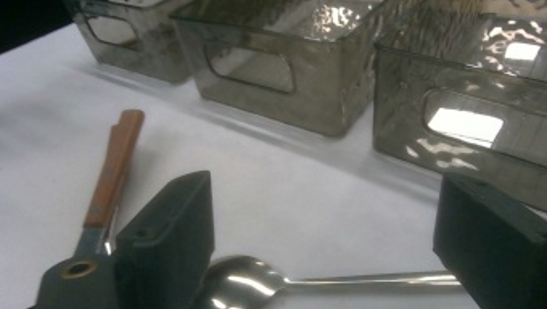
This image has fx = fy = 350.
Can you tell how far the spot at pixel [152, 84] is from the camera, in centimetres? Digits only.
36.8

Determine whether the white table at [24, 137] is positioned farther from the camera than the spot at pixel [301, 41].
Yep.

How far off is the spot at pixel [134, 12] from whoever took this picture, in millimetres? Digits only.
319

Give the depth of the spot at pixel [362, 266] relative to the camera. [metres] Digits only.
0.181

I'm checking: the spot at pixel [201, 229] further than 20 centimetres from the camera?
Nope.

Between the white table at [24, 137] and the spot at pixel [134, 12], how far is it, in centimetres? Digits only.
15.1

